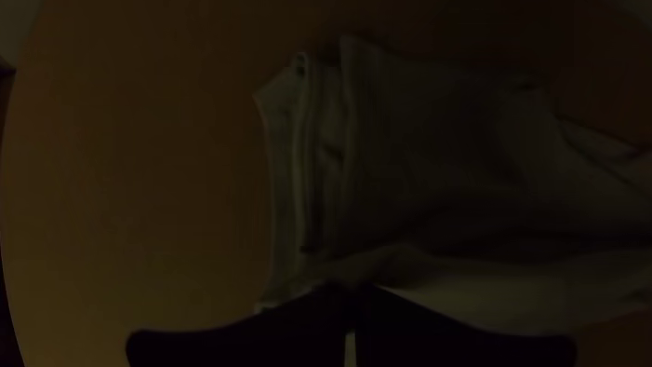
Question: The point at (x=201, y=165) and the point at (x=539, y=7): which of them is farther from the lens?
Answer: The point at (x=539, y=7).

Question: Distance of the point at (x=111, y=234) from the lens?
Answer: 19.5cm.

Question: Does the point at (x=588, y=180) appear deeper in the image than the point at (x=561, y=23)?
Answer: No.

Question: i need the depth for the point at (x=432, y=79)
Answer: 18.8cm.

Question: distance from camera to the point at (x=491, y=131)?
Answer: 18.3cm.

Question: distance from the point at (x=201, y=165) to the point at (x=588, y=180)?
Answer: 28.5cm.

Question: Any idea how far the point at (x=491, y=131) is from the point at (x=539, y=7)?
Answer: 20.1cm.

